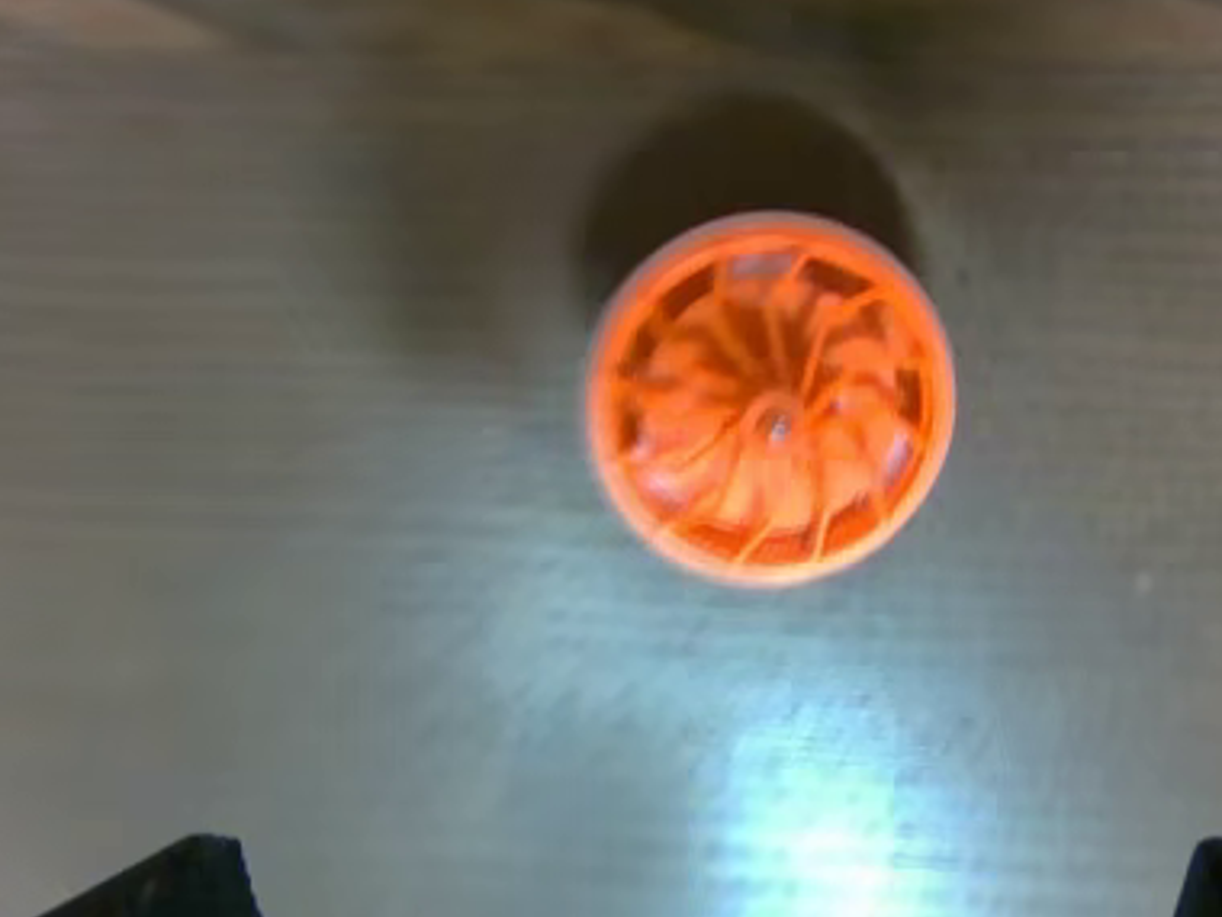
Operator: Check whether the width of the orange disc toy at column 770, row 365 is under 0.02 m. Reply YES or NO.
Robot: NO.
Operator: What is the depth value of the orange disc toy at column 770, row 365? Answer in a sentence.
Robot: The distance between the lens and the orange disc toy at column 770, row 365 is 14.1 cm.
